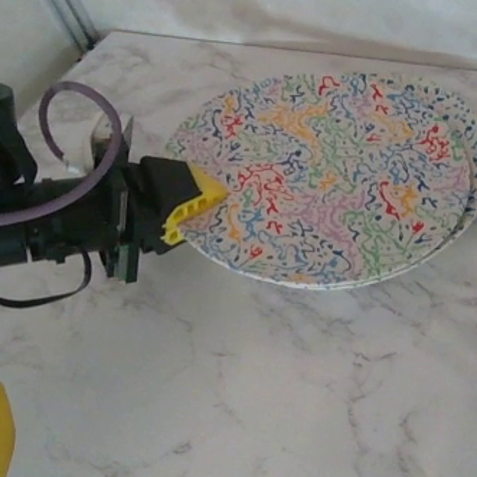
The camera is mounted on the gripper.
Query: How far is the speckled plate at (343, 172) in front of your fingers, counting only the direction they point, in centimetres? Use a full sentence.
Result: The speckled plate at (343, 172) lies ahead of the gripper tips, along the gripper axis, by 38.4 centimetres.
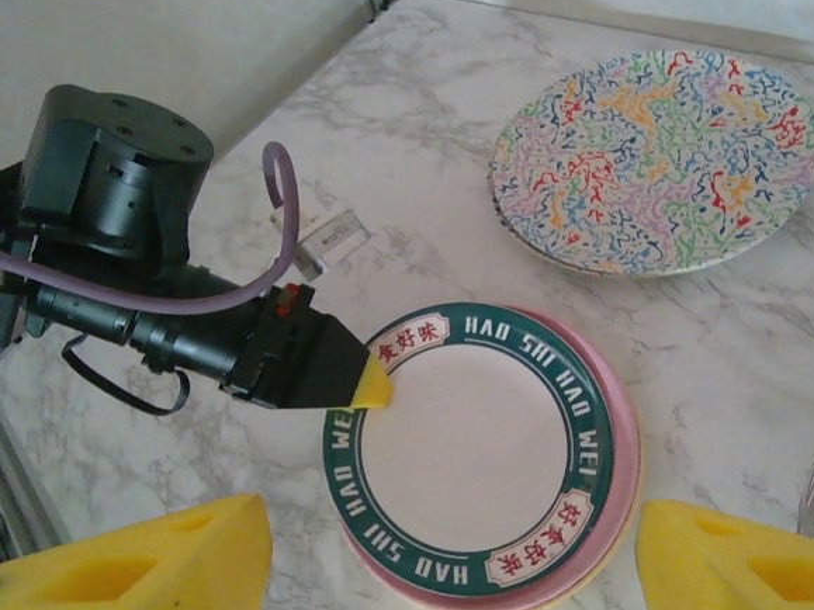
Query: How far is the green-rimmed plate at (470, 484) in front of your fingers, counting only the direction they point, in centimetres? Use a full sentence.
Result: The green-rimmed plate at (470, 484) lies ahead of the gripper tips, along the gripper axis, by 20.1 centimetres.
